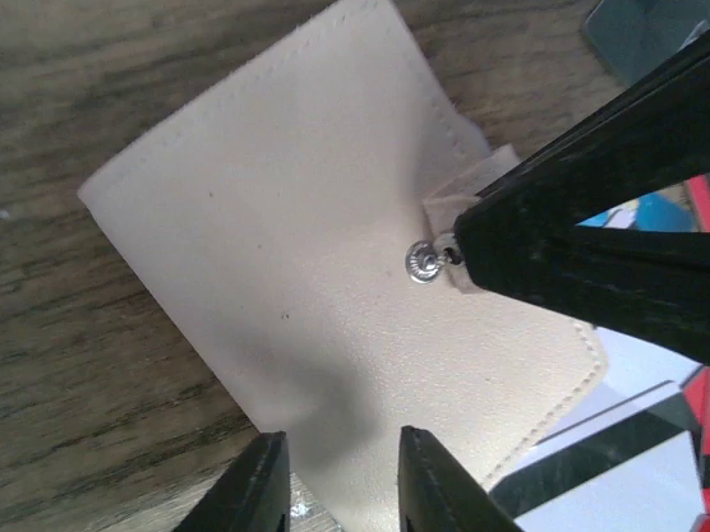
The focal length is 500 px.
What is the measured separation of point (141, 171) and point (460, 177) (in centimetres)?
6.4

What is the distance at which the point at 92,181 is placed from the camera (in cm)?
9.0

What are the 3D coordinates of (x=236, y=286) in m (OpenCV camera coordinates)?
(-0.023, 0.004, 0.095)

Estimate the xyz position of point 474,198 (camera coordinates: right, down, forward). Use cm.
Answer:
(2.4, -1.3, 10.0)

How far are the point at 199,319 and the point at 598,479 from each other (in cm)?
12.3

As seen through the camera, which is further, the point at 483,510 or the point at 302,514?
the point at 302,514

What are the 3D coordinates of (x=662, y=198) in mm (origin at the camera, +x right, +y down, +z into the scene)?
(91, -20, 149)

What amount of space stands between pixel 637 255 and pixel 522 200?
0.81 inches

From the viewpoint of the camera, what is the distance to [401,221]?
0.105 m

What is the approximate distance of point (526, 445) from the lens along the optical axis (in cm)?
11.8

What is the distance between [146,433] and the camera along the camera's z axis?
10.6cm

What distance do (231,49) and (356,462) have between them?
0.093 m

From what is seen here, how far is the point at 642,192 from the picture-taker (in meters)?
0.068

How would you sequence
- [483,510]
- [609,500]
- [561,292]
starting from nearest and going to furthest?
[483,510]
[561,292]
[609,500]

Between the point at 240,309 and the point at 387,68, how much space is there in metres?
0.058

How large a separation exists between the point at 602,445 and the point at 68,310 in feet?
0.473

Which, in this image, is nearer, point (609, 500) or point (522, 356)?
point (522, 356)

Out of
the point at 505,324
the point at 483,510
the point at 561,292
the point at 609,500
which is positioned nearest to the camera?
the point at 483,510

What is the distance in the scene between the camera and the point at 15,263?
0.319 feet

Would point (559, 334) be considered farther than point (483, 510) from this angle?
Yes

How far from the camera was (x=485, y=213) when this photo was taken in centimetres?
8.8

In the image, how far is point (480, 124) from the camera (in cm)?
12.9

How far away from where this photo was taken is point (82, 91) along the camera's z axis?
100 millimetres
